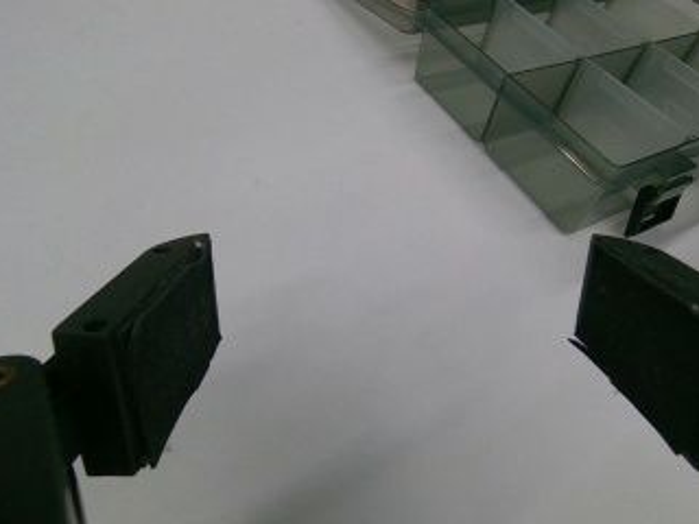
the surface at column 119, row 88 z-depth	235 millimetres
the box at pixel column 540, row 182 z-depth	207 millimetres
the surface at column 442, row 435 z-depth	149 millimetres
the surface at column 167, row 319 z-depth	83 millimetres
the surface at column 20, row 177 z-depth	195 millimetres
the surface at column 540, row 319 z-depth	178 millimetres
